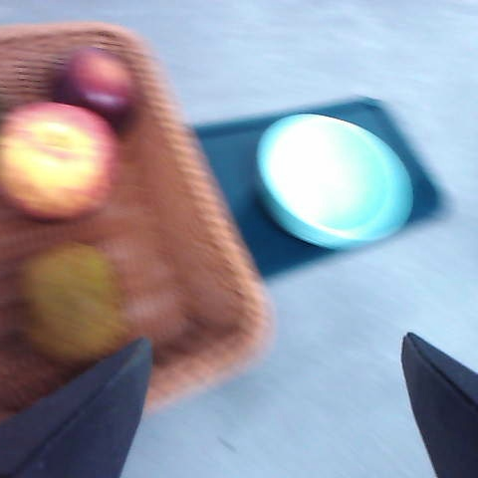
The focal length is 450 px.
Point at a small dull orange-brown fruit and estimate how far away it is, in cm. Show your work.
Location: (73, 300)
Opposite edges: (59, 246), (84, 359)
Size in the image = √((84 - 59)² + (359 - 246)²) = 116 px
True size ≈ 6.9 cm
Depth = focal length · true size / size in the image = 450 · 6.9 / 116 = 26.8 cm
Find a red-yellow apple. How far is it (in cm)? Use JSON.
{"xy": [53, 160], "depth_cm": 27.5}
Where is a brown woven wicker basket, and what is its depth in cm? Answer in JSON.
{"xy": [202, 270], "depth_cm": 31.6}
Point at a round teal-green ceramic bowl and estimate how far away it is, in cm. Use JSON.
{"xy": [333, 179], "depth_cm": 42.0}
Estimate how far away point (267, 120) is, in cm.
45.0
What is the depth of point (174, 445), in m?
0.29
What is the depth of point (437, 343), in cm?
39.3
